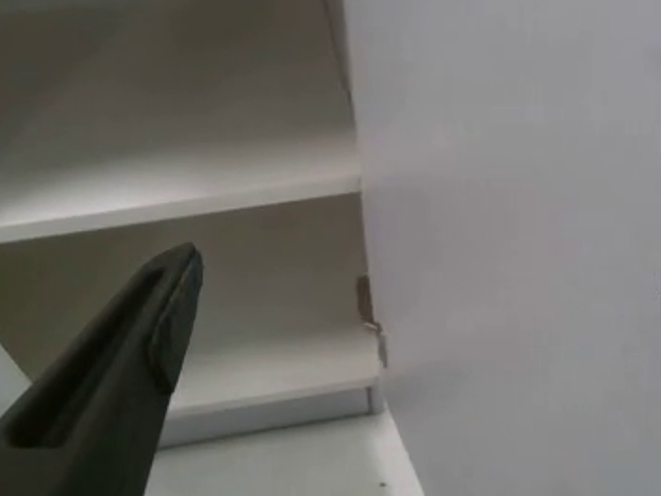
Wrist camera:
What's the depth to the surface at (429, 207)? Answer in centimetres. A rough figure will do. 37 cm.
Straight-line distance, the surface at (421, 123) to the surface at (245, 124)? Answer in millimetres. 280 mm.
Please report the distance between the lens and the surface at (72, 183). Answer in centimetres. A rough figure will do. 55 cm.
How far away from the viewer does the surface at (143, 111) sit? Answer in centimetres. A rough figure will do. 62 cm.
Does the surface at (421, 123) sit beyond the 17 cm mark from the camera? Yes.
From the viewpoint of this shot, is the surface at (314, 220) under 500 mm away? No.
